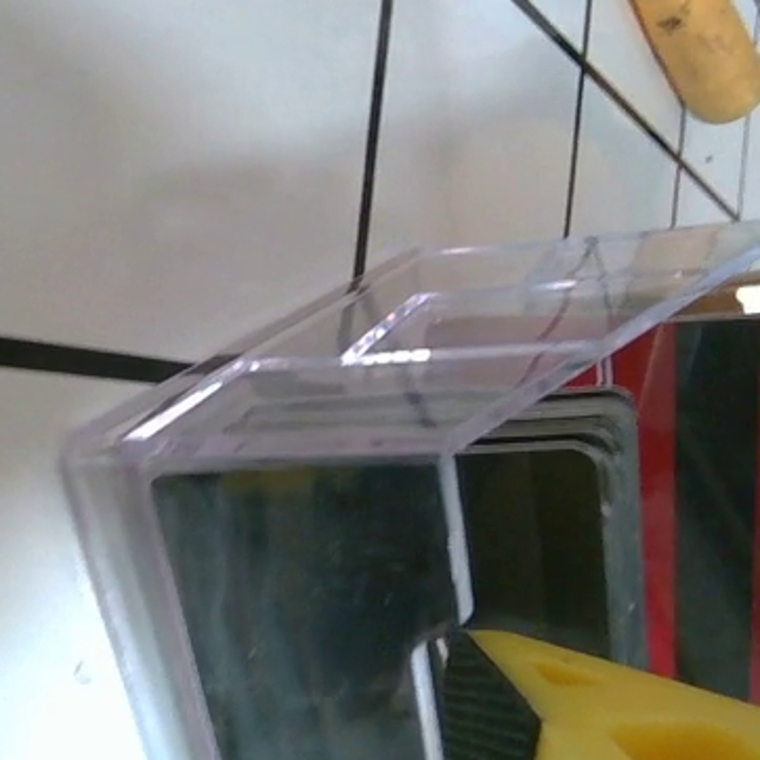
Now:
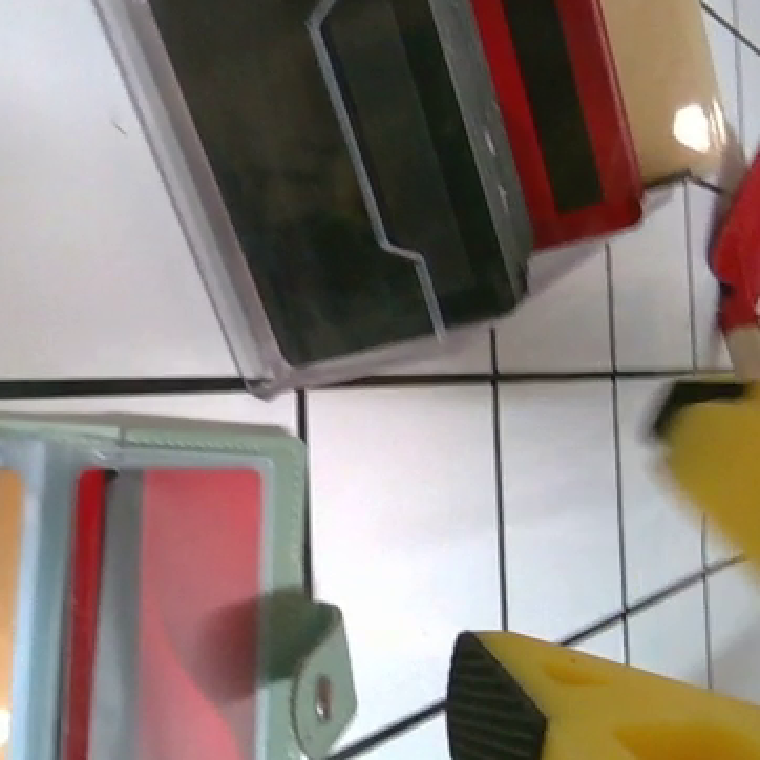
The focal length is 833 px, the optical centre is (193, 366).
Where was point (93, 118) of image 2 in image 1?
[46, 681]
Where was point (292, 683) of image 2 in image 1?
out of view
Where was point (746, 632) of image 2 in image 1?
out of view
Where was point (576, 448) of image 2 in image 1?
out of view
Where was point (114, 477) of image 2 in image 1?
out of view
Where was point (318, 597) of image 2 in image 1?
out of view
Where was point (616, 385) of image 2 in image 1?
hidden
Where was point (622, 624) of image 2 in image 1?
out of view
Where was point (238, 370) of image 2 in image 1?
out of view
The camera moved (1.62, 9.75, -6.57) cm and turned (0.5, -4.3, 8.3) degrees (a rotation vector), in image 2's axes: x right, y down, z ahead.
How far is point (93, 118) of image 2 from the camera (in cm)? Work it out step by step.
Match in image 1: (46, 681)
Lens distortion: small
With the camera's turn undone = (46, 681) rotated by (-0.5, 4.3, -8.3) degrees = (156, 700)
Disparity in y = 700 - 118 = 582 px
Pixels from centre = 700 - 366 = 334 px
Depth = (focal length · move down - pixels from centre · move ahead) / disparity = (833 · 9.75 - 334 · (-6.57)) / 582 = (8121.75 - (-2194.38)) / 582 = 10316.13 / 582 = 17.7 cm
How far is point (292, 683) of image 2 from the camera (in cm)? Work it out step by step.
Match in image 1: out of view, so can't triangulate
Estimated depth ≈ 19.9 cm
